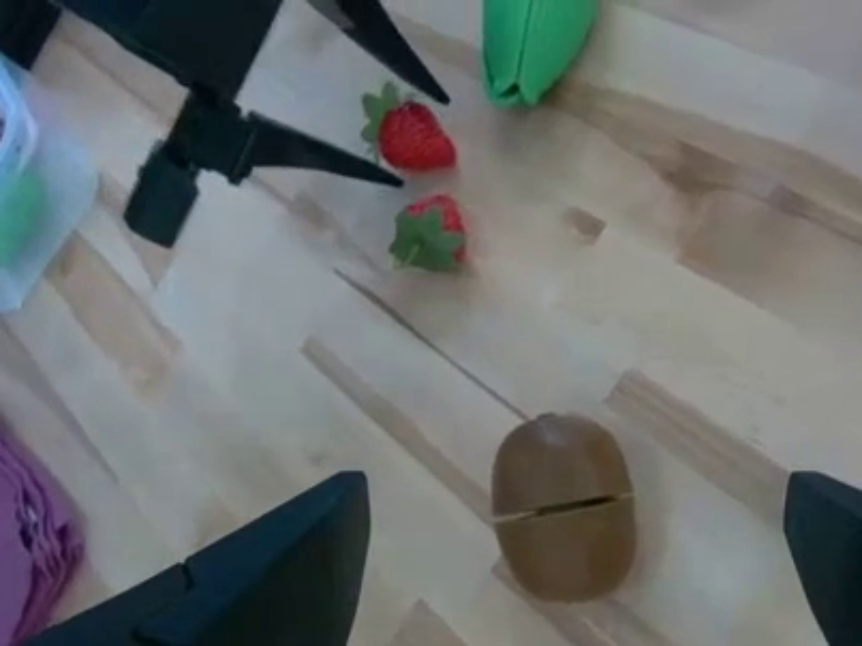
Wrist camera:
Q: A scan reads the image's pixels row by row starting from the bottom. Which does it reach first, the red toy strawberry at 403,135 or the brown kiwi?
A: the brown kiwi
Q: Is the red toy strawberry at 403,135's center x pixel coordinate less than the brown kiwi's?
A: yes
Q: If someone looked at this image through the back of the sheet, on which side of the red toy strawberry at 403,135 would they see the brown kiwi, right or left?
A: left
